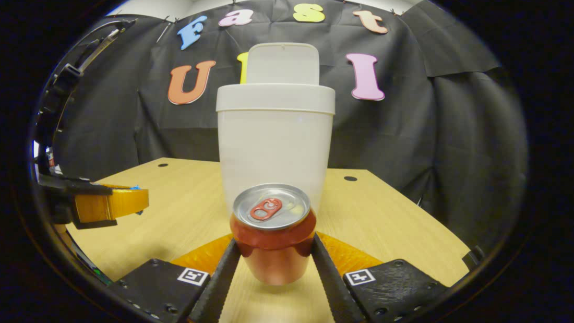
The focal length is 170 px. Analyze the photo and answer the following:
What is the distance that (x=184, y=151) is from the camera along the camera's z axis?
2.614ft

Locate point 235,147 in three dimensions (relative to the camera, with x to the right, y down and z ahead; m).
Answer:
(-0.083, -0.025, 0.259)

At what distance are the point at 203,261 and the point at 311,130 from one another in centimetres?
22.8

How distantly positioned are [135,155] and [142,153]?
53 mm

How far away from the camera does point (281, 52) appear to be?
0.356 m

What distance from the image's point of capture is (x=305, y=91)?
0.226m

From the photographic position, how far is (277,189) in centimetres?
12.4

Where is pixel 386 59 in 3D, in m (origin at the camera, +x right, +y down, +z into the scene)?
(0.523, -0.593, 0.576)

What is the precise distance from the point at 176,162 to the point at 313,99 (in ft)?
2.627

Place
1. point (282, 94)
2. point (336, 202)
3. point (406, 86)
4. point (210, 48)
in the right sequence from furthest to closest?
point (210, 48) > point (406, 86) > point (336, 202) > point (282, 94)

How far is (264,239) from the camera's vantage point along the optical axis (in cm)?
9.3

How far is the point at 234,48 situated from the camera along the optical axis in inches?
26.71

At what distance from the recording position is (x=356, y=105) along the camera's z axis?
668mm

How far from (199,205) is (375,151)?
763 mm

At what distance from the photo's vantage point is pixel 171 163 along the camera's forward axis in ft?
2.319

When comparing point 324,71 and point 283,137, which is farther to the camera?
point 324,71

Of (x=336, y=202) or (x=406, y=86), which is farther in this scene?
(x=406, y=86)

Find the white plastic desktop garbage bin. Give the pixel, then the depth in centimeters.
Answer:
(275,146), 25.5 centimeters
